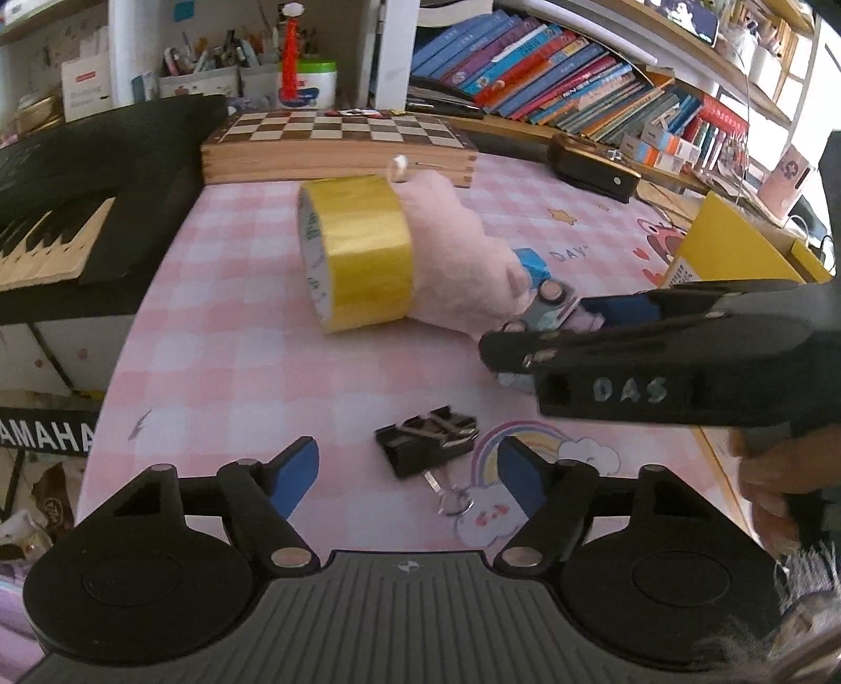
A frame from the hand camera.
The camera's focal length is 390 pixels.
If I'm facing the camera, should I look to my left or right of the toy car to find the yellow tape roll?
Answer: Right
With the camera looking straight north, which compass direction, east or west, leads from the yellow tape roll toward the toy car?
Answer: East
